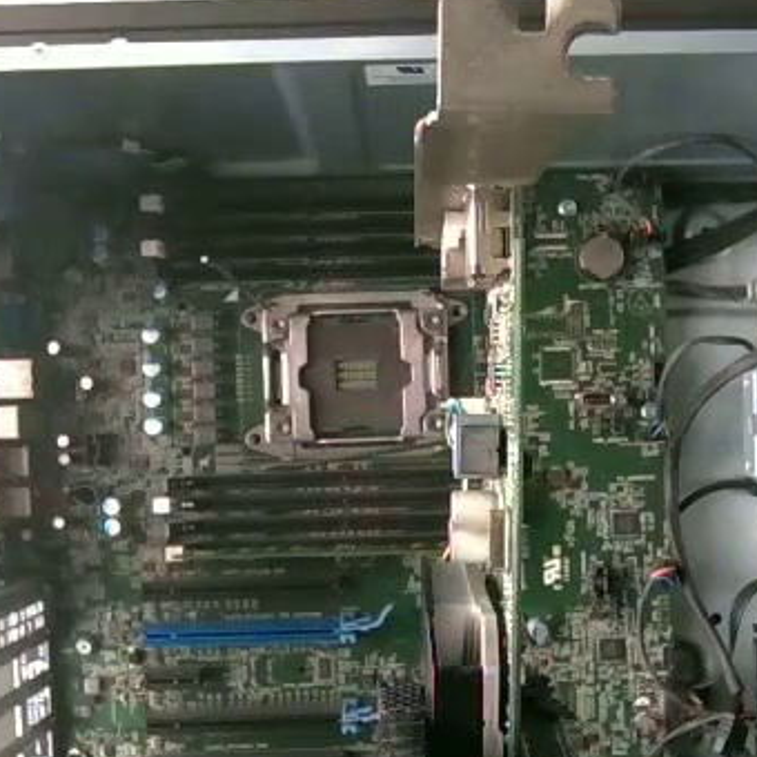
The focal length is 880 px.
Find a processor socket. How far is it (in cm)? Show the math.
Location: (355, 372)
Edges: (267, 376), (447, 373)
Apparent size = sqrt((447 - 267)^2 + (376 - 373)^2) = 180 px
Actual size: about 8.2 cm
Distance from the camera = focal length * actual size / apparent size = 880 * 8.2 / 180 = 40.1 cm
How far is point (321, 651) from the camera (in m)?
0.404
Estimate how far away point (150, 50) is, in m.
0.253
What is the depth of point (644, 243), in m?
0.404
